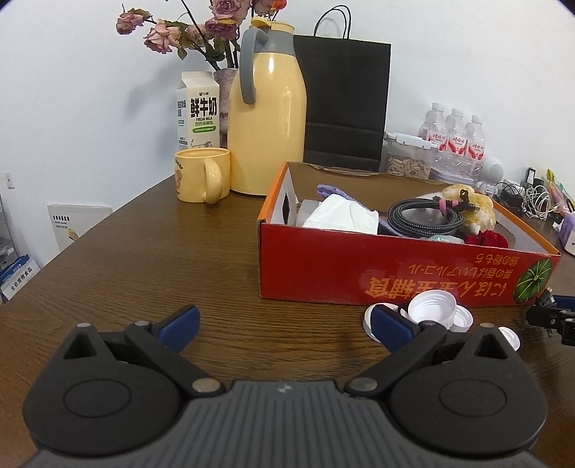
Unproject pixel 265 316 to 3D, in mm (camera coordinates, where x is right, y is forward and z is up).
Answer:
(-16, 206, -60)

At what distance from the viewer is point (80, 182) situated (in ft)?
2.471

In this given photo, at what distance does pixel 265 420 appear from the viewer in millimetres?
47

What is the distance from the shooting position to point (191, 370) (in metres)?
0.065

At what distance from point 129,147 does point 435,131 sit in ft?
2.833

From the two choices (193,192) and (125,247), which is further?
(193,192)

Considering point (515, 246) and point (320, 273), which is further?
point (515, 246)

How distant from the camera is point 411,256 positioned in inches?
7.40

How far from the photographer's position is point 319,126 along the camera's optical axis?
530 mm

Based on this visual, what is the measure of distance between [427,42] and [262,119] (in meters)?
0.519

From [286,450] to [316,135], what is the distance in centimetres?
56.9

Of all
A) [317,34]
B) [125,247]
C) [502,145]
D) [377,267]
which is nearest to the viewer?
[377,267]

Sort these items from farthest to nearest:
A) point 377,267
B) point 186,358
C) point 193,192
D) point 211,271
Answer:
point 193,192 > point 211,271 > point 377,267 > point 186,358

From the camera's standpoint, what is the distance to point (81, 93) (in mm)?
603

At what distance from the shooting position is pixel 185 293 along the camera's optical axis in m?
0.224

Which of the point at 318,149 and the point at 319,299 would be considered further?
the point at 318,149

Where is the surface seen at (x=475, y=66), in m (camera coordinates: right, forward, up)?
(0.520, 0.476, 0.477)

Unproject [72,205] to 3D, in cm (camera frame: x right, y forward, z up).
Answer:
(-83.1, 79.4, 13.9)

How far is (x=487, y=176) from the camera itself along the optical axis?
0.570 metres

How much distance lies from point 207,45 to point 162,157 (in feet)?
1.189

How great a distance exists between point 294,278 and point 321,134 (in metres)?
0.420

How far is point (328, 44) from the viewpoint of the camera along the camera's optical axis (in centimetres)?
44.9

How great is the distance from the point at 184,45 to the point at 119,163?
0.468 m
